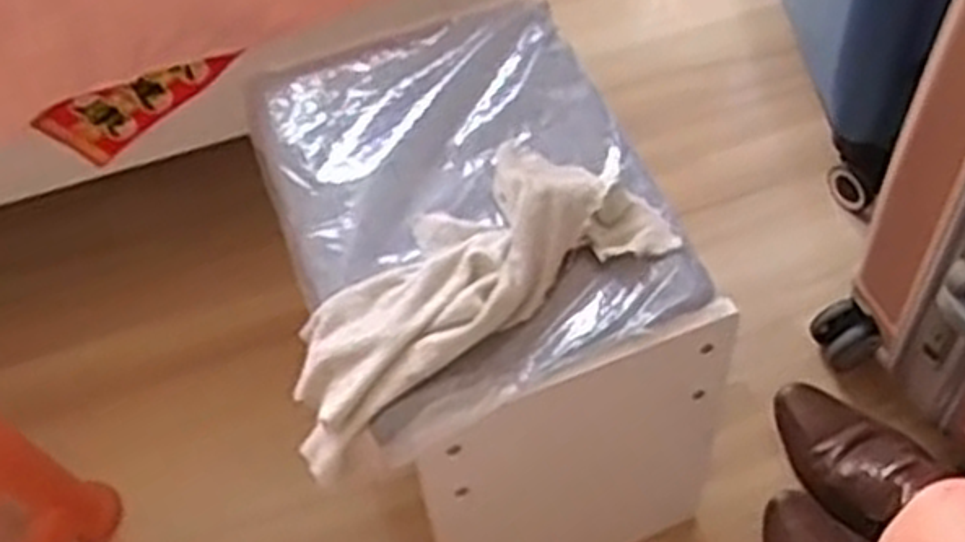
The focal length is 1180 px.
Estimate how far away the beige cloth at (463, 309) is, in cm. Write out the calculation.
Opposite edges: (300, 453), (658, 210)
True size ≈ 27.6 cm
Size in pixels = √((658 − 300)² + (453 − 210)²) = 433 px
Distance from the camera = focal length × true size ÷ size in pixels = 1180 × 27.6 ÷ 433 = 75.2 cm
